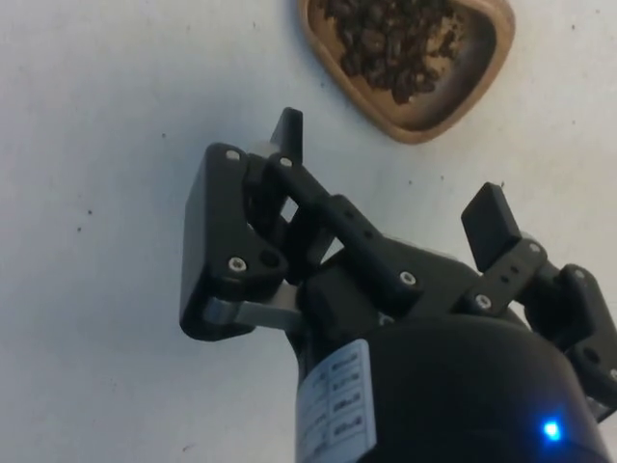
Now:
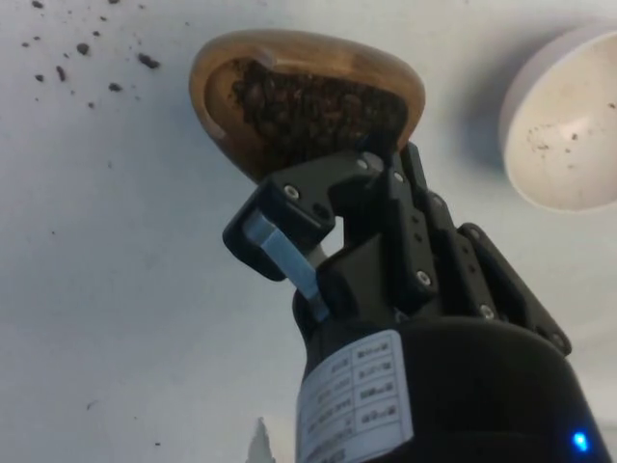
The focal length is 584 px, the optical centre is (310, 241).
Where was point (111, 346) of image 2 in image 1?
[224, 388]
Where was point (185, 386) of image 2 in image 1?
[291, 438]
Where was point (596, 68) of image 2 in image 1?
out of view
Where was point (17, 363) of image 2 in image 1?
[122, 393]
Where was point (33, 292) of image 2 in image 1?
[156, 324]
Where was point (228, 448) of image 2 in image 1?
out of view
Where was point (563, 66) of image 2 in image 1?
out of view
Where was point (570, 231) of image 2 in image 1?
out of view
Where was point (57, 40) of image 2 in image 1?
[250, 59]
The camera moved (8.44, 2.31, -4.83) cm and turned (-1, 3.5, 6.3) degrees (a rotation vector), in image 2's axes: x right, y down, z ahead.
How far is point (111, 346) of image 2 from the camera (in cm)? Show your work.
Match in image 1: (224, 388)
Lens distortion: small
Corrected for the turn = (224, 388) rotated by (1, -3.5, -6.3) degrees = (204, 389)
Parallax in x = 204 - 111 = 93 px
Pixels from centre = 204 - 310 = -106 px
Depth = (focal length × move right - pixels from centre × move ahead) / parallax = (584 × 8.44 - (-106) × (-4.83)) / 93 = (4928.96 - 511.98) / 93 = 4416.98 / 93 = 47.5 cm
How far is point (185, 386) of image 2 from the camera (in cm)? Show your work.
Match in image 1: (291, 438)
Lens distortion: small
Corrected for the turn = (291, 438) rotated by (1, -3.5, -6.3) degrees = (277, 430)
Parallax in x = 277 - 185 = 92 px
Pixels from centre = 277 - 310 = -33 px
Depth = (focal length × move right - pixels from centre × move ahead) / parallax = (584 × 8.44 - (-33) × (-4.83)) / 92 = (4928.96 - 159.39) / 92 = 4769.57 / 92 = 51.8 cm
